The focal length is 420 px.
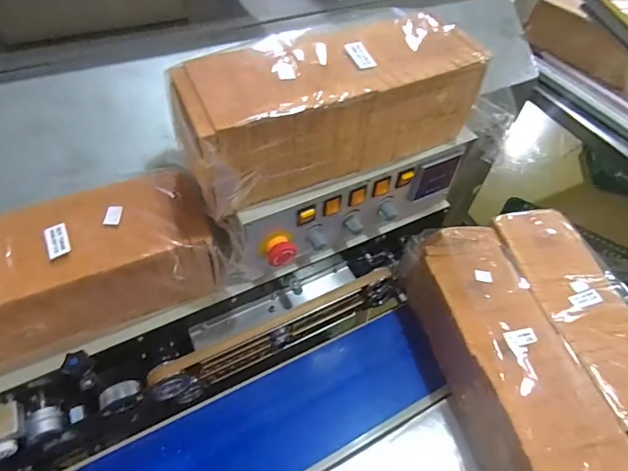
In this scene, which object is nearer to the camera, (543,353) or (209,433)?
(543,353)

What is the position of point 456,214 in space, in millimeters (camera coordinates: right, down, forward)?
(373, -56, 1075)

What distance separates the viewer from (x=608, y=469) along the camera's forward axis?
17.88 inches

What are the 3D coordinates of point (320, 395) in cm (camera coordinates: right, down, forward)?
(1.1, 23.7, 62.9)

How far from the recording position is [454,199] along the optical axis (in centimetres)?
105.6

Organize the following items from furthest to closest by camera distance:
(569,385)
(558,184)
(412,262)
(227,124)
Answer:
(558,184), (412,262), (569,385), (227,124)

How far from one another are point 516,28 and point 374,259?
560 mm

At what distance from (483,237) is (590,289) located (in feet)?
0.526

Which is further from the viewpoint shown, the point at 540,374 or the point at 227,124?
the point at 540,374

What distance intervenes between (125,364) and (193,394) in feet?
0.357

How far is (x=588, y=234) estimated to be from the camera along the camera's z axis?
1704mm

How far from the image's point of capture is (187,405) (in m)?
0.595

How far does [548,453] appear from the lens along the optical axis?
46.1 centimetres

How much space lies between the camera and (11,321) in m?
0.435

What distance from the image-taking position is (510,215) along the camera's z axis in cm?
65.5

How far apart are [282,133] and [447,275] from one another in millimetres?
326

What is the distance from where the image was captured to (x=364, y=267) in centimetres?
65.7

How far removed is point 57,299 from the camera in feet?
1.481

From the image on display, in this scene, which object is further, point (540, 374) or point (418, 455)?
point (418, 455)

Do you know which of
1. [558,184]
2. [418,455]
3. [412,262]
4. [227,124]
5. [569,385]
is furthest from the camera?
[558,184]

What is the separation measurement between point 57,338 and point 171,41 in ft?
1.422

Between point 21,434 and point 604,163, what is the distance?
2.345m

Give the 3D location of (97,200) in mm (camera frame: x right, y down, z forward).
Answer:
(-253, -42, 493)
